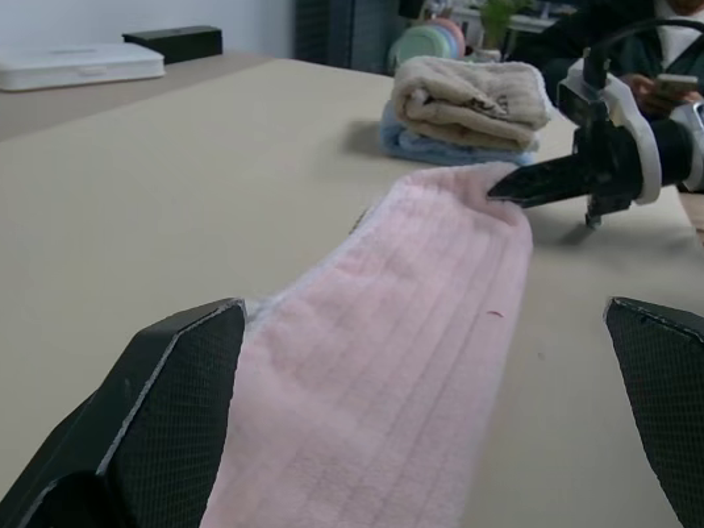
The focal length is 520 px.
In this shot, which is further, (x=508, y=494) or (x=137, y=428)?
(x=508, y=494)

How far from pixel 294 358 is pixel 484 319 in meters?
0.111

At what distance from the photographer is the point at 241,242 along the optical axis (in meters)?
0.339

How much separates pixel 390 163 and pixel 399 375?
0.300 metres

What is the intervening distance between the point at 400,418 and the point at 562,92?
32.4 cm

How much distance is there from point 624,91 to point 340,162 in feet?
0.803

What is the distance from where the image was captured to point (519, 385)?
0.243 metres

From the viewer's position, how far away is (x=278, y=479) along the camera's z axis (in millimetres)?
186

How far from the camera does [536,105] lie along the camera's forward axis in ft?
1.588

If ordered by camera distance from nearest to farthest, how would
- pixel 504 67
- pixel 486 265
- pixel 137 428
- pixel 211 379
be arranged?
pixel 137 428
pixel 211 379
pixel 486 265
pixel 504 67

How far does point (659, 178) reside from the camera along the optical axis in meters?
0.343

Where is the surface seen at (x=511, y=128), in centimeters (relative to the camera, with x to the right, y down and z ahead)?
(14.9, -12.7, 47.9)

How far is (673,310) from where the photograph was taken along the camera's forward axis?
8.3cm

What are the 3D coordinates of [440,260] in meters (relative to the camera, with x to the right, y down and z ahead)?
(0.057, -0.002, 0.332)

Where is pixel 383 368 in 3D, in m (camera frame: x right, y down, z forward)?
(0.015, 0.049, 0.244)

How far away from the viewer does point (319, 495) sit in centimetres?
18.2

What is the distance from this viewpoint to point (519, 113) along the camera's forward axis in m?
0.482

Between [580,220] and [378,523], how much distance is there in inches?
12.97

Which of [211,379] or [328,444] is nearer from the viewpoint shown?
[211,379]

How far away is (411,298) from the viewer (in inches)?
11.60

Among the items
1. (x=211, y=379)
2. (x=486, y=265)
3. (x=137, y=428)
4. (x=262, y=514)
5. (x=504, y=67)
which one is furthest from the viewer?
(x=504, y=67)

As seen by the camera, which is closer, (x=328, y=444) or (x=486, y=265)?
(x=328, y=444)

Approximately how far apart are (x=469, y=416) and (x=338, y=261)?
12.7cm
